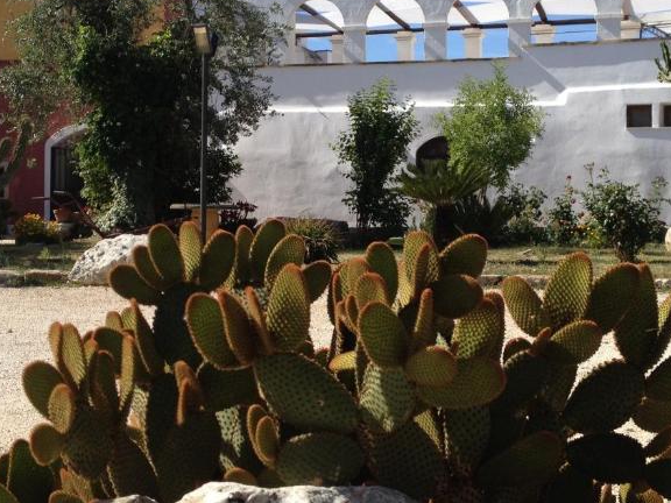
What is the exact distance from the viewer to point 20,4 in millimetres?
24866

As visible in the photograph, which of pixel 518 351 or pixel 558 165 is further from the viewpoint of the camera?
pixel 558 165

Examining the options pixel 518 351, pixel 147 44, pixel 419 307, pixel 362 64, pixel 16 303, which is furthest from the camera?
pixel 362 64

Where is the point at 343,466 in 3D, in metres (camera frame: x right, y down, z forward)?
(0.01, 0.38, 1.83)

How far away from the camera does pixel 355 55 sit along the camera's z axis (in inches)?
924

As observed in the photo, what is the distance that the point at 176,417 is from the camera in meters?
2.11

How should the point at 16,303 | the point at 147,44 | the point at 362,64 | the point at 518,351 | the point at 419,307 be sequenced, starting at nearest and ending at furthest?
the point at 419,307, the point at 518,351, the point at 16,303, the point at 147,44, the point at 362,64

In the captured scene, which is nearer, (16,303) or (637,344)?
(637,344)

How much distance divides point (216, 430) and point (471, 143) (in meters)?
18.0

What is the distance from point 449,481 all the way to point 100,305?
355 inches

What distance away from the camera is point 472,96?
20338 millimetres

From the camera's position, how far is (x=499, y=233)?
61.8 feet

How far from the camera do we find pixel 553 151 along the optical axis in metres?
21.6

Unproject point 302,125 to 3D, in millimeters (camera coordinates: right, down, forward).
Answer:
(-753, -2869, 23370)

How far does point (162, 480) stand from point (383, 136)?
769 inches

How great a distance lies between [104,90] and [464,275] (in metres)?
17.1

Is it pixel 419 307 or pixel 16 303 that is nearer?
pixel 419 307

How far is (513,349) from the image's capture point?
7.15 feet

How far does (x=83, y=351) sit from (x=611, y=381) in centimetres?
104

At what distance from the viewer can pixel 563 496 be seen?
2.07 meters

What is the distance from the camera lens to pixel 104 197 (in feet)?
67.9

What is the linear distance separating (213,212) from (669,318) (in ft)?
45.9

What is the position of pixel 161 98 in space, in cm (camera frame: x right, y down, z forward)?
(-316, -278, 1871)
